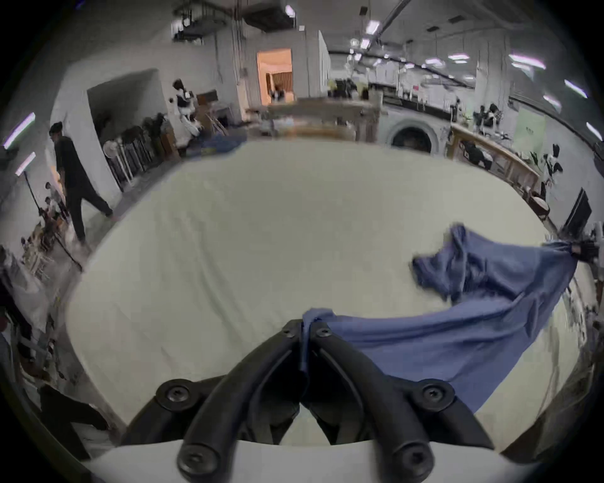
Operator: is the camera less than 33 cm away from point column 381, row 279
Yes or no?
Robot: yes
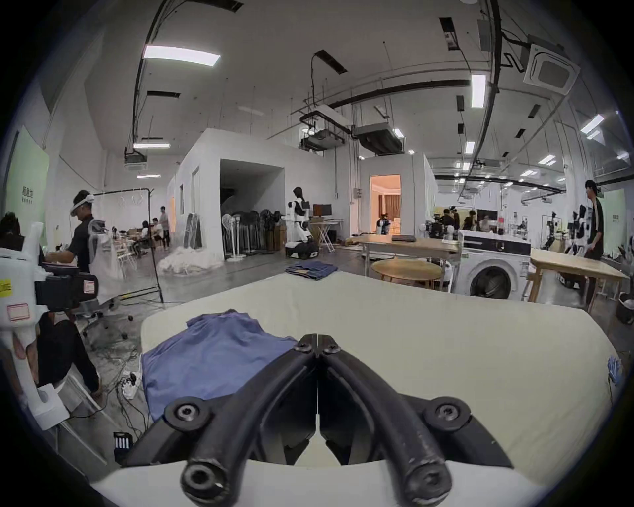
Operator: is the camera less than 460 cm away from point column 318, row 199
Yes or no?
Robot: no
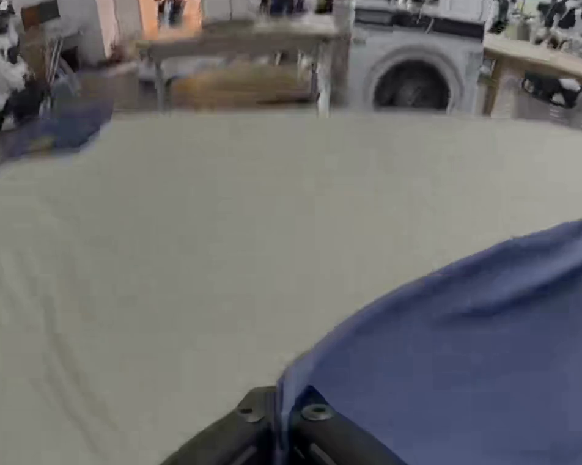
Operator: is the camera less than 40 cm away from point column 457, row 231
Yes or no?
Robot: no
